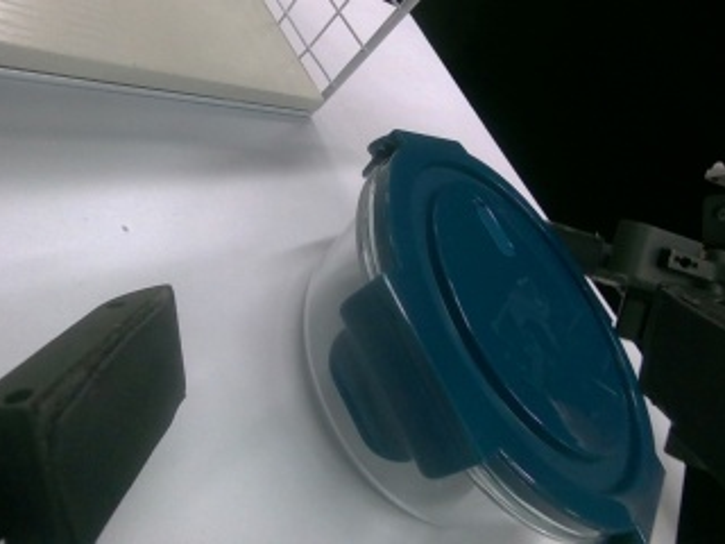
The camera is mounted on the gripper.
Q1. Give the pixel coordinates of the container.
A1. (517, 316)

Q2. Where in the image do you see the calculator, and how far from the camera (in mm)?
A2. I'd need a view that shows the calculator, and this one doesn't.

